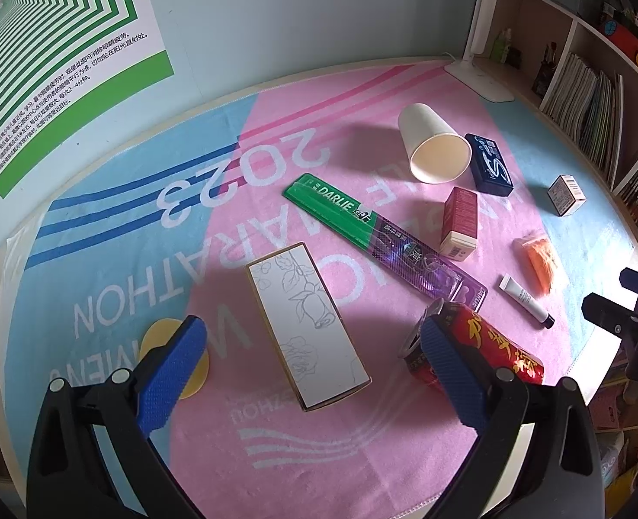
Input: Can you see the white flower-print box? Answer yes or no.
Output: yes
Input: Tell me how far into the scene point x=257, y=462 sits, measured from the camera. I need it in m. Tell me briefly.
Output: Close to 0.168 m.
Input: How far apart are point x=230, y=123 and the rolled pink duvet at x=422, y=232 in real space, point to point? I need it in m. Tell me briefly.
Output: This image doesn't seem to have a rolled pink duvet in it.
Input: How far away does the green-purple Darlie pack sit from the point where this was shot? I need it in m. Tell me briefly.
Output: That's 0.247 m.
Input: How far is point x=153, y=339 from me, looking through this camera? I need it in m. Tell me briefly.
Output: That's 0.206 m.
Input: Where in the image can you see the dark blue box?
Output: x=491, y=164
